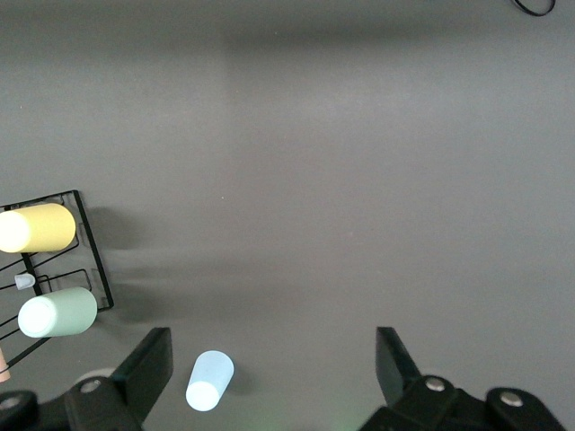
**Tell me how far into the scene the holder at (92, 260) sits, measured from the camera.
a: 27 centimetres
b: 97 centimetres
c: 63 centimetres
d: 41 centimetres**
c: 63 centimetres

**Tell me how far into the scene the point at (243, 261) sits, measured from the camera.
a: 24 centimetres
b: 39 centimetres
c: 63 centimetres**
c: 63 centimetres

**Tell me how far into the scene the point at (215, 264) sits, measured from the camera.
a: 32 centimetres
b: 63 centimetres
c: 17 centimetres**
b: 63 centimetres

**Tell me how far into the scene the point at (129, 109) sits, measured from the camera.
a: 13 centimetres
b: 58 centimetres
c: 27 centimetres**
b: 58 centimetres

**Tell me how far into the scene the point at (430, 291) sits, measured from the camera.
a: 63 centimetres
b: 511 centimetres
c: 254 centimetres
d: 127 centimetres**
a: 63 centimetres

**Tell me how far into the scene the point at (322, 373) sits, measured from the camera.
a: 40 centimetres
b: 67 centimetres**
b: 67 centimetres

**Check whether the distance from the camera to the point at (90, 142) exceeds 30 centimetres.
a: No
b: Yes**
b: Yes

